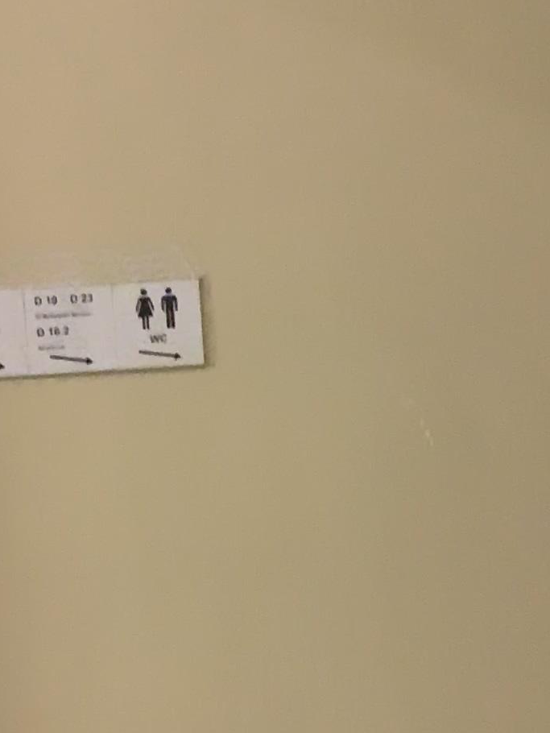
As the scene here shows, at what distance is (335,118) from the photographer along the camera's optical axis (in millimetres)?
3078

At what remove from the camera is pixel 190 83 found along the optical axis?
308 centimetres

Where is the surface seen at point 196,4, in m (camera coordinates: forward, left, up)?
(3.08, 0.18, 0.85)

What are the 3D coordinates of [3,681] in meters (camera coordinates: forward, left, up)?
(3.05, 0.65, -0.76)

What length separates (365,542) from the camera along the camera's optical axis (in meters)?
3.06

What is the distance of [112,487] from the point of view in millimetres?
3057

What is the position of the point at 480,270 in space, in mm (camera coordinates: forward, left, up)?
(3071, -491, 229)

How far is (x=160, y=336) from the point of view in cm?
306

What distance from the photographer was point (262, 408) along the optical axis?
3062 mm

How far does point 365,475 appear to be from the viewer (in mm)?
3059

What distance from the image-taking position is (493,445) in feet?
10.1

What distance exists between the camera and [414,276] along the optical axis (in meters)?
3.07
